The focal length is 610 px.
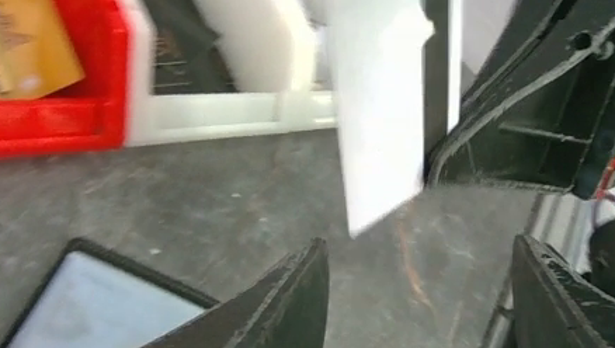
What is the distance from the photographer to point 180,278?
37.2 centimetres

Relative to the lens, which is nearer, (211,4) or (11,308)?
(11,308)

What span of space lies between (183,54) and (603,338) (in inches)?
15.56

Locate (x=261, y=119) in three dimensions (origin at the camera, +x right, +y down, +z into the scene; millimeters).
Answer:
(-29, -37, 426)

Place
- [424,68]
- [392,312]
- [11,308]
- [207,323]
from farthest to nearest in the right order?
[392,312]
[11,308]
[424,68]
[207,323]

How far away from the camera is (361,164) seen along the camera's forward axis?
18.7 cm

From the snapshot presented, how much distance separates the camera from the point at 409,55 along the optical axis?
0.18 metres

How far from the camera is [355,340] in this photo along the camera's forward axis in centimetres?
41.1

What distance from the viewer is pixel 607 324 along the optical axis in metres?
0.08

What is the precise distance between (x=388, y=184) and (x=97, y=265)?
0.20 meters

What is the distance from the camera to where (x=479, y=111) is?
21.3cm

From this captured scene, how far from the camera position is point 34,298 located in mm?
326

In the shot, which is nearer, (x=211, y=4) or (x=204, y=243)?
(x=204, y=243)

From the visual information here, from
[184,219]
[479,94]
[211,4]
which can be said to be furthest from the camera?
[211,4]

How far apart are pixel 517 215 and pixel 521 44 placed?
404 mm

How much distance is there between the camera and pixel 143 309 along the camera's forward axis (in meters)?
0.34

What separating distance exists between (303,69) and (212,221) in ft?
0.39

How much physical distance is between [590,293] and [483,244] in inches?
18.13

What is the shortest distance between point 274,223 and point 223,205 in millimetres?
37

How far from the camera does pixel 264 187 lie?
0.44m

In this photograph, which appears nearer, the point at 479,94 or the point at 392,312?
the point at 479,94

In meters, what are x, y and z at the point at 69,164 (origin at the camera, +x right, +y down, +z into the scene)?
(-0.132, -0.005, 0.376)

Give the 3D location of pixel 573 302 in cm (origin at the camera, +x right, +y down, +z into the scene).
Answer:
(4.3, 2.1, 9.2)
